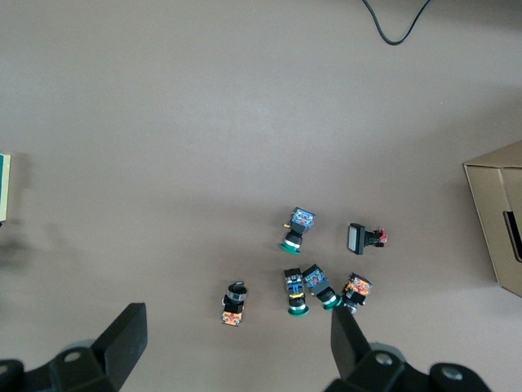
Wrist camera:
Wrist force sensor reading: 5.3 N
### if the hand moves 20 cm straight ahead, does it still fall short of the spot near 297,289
yes

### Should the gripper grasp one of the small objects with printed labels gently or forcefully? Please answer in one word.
Gently

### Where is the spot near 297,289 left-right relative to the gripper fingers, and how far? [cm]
right by 7.4 cm

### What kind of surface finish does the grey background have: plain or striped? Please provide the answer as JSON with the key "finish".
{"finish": "plain"}

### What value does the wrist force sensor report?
5.3 N

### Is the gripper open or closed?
The gripper is open.

